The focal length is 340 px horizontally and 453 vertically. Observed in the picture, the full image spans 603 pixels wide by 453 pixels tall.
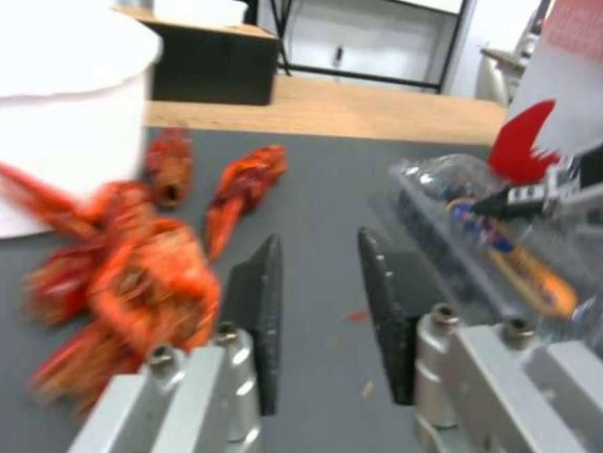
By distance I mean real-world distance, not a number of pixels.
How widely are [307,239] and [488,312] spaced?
0.153 meters

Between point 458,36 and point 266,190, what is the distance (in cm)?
352.9

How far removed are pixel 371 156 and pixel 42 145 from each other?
35.9 cm

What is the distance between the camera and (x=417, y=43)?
127.76 inches

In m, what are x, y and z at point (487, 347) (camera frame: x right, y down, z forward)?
(0.039, 0.019, 0.072)

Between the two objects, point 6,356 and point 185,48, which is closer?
point 6,356

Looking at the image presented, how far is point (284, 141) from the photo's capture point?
0.445m

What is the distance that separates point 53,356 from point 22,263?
0.298ft

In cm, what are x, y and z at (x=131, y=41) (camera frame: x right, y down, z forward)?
(-16.8, -13.7, 33.2)

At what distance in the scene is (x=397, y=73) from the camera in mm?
3302

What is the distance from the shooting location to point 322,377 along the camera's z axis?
20.8 cm

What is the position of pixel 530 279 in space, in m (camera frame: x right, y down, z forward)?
(0.196, 0.034, 0.294)

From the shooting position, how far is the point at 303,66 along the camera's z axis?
9.562ft

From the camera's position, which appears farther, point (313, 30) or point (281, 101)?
point (313, 30)

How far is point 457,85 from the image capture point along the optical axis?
3.249 m

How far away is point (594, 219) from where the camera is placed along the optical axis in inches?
11.08

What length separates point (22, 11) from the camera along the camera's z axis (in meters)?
0.325

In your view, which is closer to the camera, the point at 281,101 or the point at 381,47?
the point at 281,101

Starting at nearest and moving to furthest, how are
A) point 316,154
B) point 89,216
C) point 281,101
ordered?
point 89,216 → point 316,154 → point 281,101

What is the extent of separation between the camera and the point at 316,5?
2.750 meters

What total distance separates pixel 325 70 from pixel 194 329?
3012 millimetres

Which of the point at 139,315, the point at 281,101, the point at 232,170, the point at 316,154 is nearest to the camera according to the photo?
the point at 139,315

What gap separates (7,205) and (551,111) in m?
0.555
